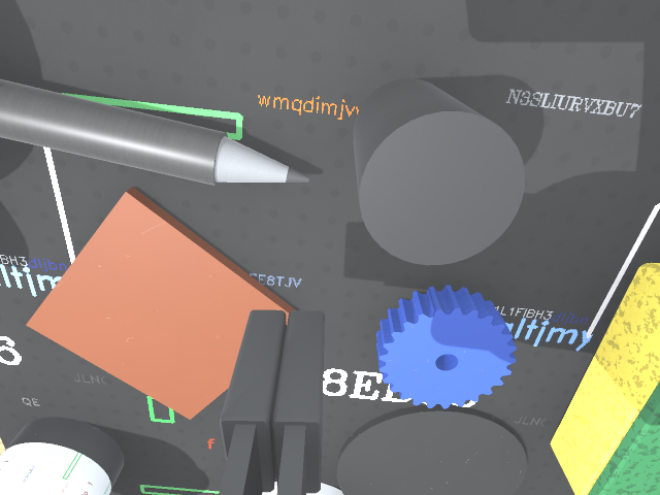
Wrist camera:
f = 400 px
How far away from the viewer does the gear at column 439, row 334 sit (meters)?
roughly 0.16 m

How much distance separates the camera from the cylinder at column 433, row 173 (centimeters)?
roughly 9 cm

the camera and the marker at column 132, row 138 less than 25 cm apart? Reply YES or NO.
YES

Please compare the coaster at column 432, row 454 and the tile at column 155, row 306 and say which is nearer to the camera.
the tile

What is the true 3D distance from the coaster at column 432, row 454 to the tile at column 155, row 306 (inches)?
roughly 6 in

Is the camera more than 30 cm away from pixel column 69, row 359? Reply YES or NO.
NO

